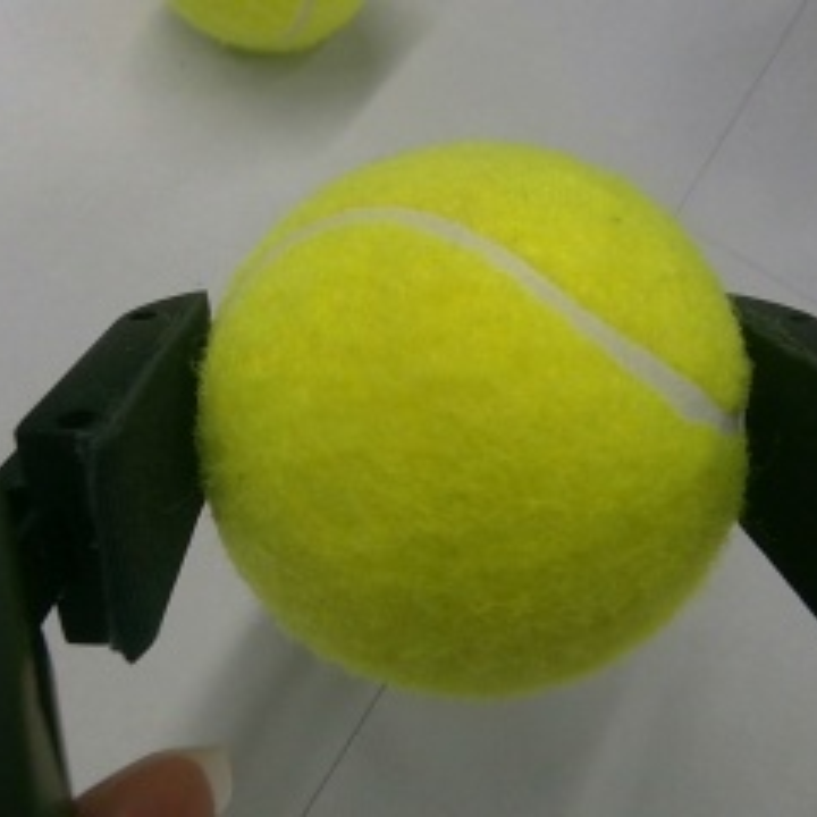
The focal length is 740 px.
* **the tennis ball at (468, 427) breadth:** 6.5 centimeters
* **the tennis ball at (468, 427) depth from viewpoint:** 7.7 centimeters
